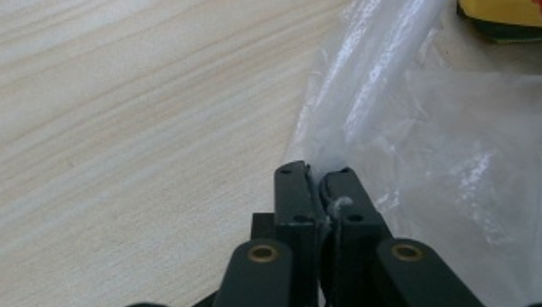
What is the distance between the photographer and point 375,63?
135mm

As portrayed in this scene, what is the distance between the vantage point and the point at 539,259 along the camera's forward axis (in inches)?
4.47

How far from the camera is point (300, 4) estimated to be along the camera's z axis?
0.15 m

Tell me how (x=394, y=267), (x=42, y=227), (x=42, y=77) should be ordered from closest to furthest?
(x=394, y=267) → (x=42, y=227) → (x=42, y=77)

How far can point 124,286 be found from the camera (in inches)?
4.37

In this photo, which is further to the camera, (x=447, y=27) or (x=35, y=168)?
(x=447, y=27)

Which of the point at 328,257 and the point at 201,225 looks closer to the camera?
the point at 328,257

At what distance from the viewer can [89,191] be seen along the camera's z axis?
12.2 cm

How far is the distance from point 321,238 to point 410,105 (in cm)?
8.5

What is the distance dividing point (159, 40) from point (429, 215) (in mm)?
116

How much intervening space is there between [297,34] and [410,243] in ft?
0.33

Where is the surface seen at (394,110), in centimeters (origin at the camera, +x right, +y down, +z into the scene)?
(4.7, -1.6, 14.4)

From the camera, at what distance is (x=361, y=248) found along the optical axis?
0.08 m

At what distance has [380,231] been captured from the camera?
0.08m

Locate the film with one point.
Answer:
(434, 147)

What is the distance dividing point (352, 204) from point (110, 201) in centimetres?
7.9

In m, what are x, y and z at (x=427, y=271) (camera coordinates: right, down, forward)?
(0.027, 0.020, 0.064)

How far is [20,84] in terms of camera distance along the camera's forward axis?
138mm
